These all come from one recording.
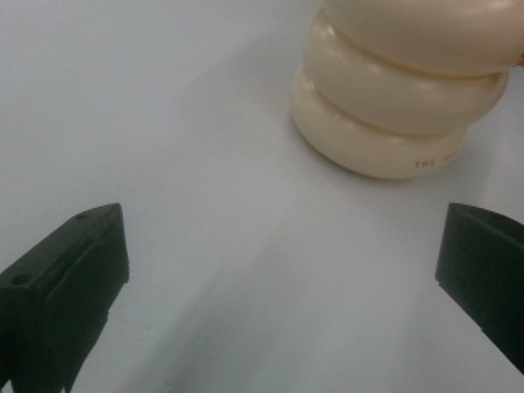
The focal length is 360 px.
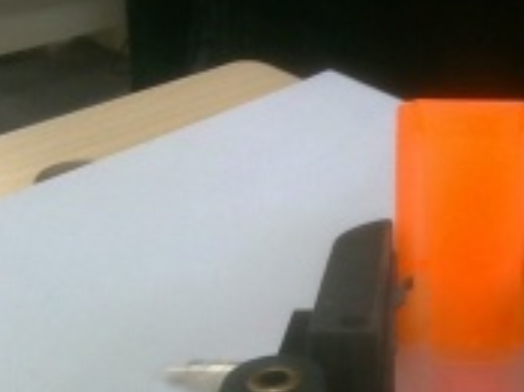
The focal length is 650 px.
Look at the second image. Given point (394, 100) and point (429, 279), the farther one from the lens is point (394, 100).
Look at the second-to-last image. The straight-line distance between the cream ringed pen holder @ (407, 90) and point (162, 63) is 6.5 in.
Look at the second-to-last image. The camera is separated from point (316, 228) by 7.0 in.
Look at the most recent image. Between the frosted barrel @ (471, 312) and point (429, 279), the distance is 0.3 in.
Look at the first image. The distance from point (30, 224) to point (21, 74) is 4.6 in.
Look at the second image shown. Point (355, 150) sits 19.3 in from the camera.
